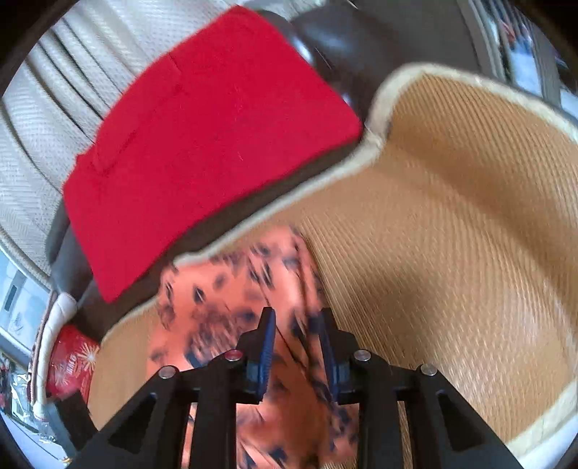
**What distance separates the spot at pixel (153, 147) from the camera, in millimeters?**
420

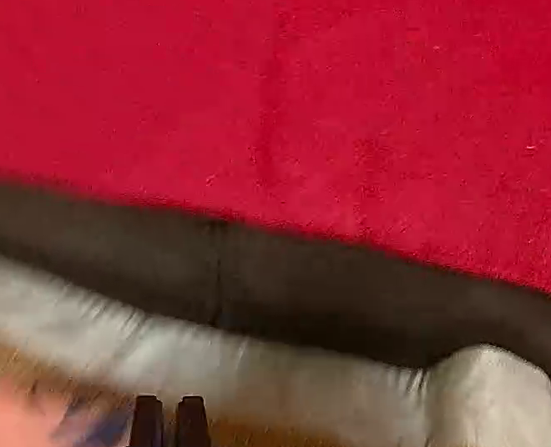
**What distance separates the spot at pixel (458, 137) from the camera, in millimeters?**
218

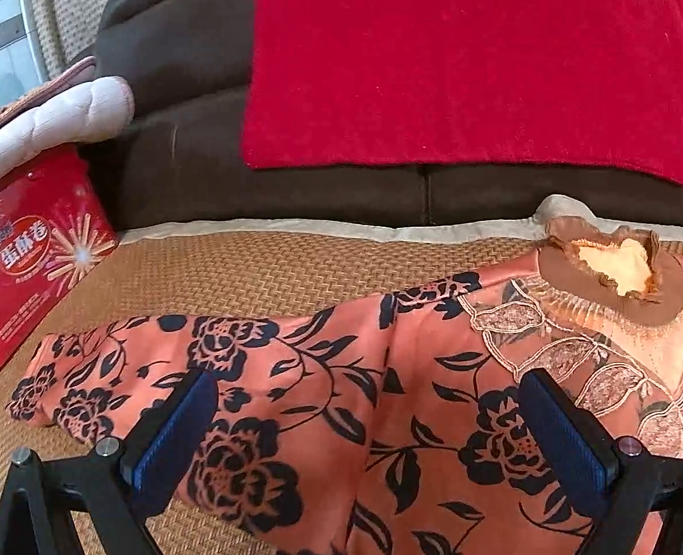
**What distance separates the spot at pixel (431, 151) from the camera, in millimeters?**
371

